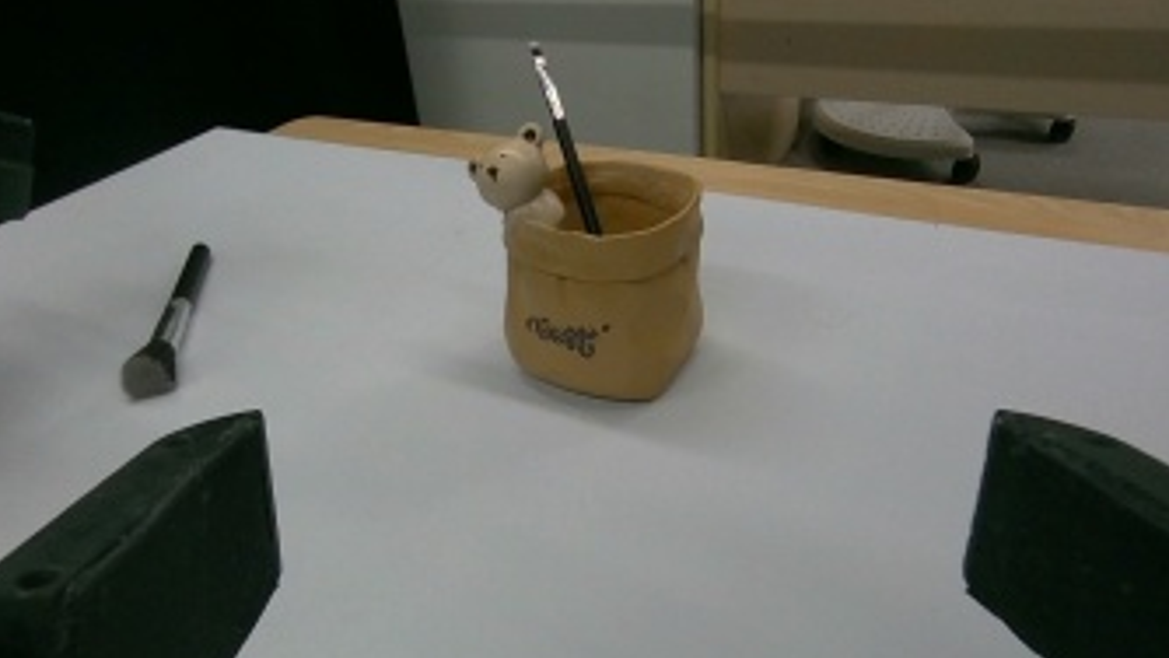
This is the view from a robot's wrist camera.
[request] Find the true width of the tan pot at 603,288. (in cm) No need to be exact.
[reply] 7
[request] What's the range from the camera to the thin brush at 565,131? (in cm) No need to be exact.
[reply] 32
